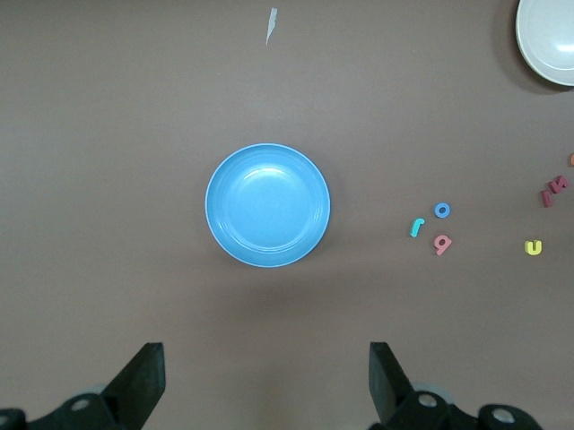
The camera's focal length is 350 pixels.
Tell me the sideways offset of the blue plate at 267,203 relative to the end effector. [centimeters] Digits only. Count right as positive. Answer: -2.6
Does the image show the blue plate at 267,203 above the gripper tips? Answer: yes
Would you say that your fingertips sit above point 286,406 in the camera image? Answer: yes
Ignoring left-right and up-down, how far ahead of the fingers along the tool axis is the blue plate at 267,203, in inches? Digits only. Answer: 16.2
